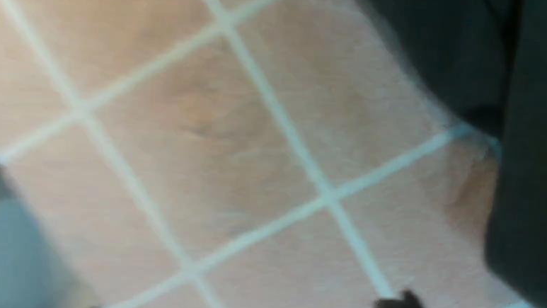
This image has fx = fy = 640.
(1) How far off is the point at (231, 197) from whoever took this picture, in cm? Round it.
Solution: 16 cm
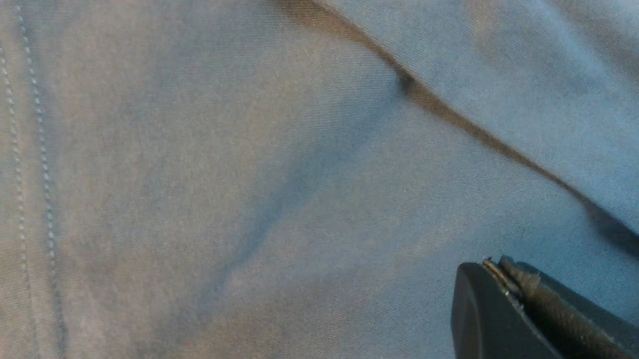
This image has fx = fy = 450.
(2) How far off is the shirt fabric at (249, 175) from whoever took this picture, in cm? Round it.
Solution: 15 cm
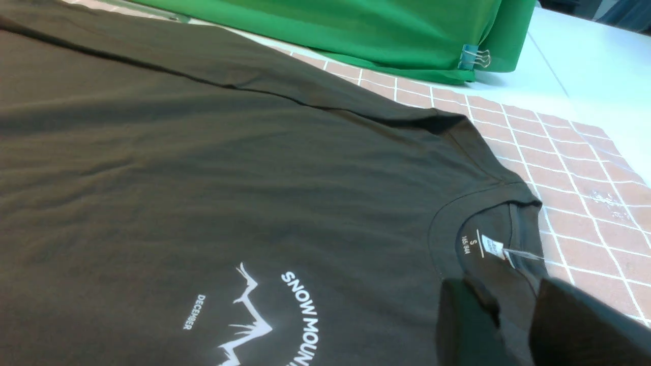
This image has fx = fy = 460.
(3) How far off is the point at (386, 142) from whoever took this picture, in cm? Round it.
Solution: 48 cm
